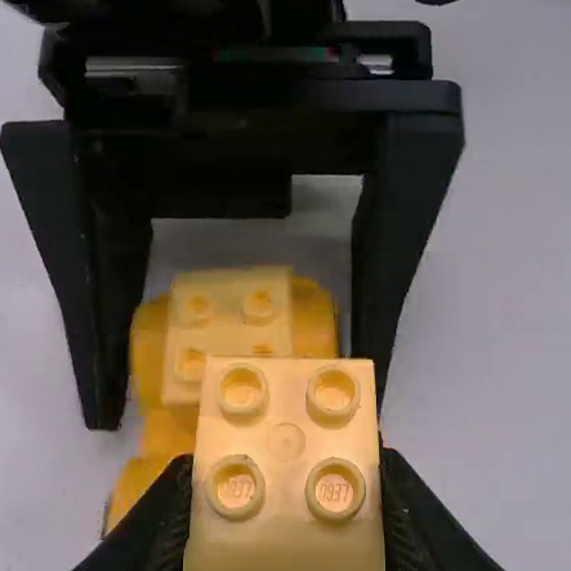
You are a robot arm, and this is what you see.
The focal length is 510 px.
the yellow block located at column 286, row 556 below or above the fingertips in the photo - below
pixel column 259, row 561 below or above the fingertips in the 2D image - below
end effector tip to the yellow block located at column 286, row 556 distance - 0.02 m
